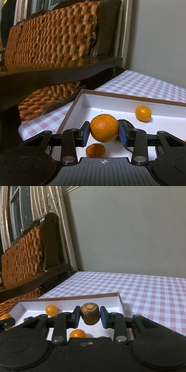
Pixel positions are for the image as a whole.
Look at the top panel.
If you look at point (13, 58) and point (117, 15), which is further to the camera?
point (13, 58)

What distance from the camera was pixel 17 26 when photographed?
1.051 m

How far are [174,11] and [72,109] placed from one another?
1.970 feet

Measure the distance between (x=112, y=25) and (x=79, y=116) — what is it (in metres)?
0.457

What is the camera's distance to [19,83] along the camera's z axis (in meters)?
0.211

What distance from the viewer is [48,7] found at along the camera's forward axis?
3.349 ft

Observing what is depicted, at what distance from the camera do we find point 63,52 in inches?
22.20

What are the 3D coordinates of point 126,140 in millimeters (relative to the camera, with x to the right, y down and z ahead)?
(28, 41, 97)

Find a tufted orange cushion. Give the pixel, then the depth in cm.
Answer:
[52,44], 62.0 cm

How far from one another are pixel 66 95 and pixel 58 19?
0.440 m

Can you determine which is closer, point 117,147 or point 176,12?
point 117,147

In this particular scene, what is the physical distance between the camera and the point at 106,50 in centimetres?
53.4

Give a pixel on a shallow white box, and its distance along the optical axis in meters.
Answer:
[78,101], 0.247 meters

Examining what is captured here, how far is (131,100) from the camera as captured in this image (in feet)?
0.845

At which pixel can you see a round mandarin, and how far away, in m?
(104,128), 0.132 m

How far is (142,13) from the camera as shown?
480 millimetres

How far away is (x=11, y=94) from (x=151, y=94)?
39.3 centimetres

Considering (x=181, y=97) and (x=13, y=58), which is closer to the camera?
(x=181, y=97)

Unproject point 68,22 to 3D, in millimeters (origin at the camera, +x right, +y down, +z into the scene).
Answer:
(-134, -361, 543)

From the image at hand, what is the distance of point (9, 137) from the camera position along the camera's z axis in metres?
0.220
